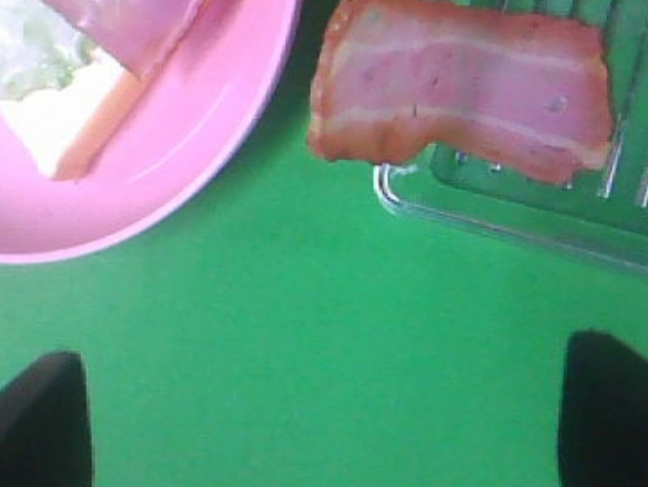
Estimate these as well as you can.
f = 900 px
Input: Using depth, how far is the surface at (255, 392) from the surface at (162, 484)? A rough figure will do. Answer in a sentence.
Output: Between the surface at (255, 392) and the surface at (162, 484), the distance is 49 mm.
Input: Using depth, how far is the surface at (474, 160) from the surface at (42, 81)? A rough figure will do. Answer in a sentence.
Output: Between the surface at (474, 160) and the surface at (42, 81), the distance is 145 mm.
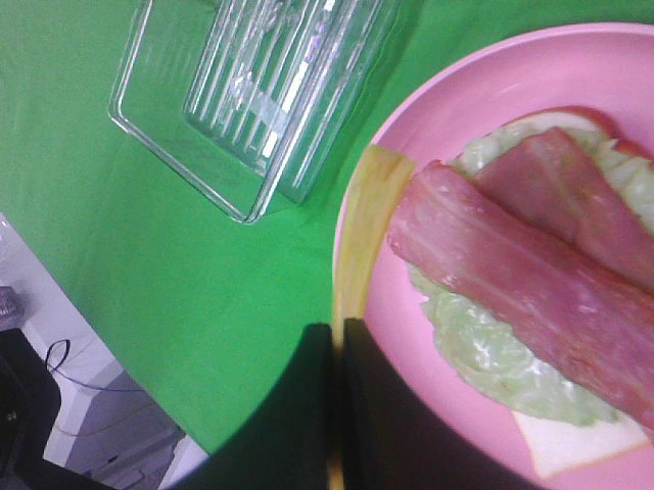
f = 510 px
Input: Using depth, how far is the surface at (219, 283) from the surface at (306, 391)? A rough figure will do. Answer in a sentence.
Output: Between the surface at (219, 283) and the surface at (306, 391), the distance is 265 mm.
Input: Using depth, how far is the surface at (224, 165) from the surface at (14, 274)? A rough figure will do. Answer in a sentence.
Output: Between the surface at (224, 165) and the surface at (14, 274), the distance is 967 mm.
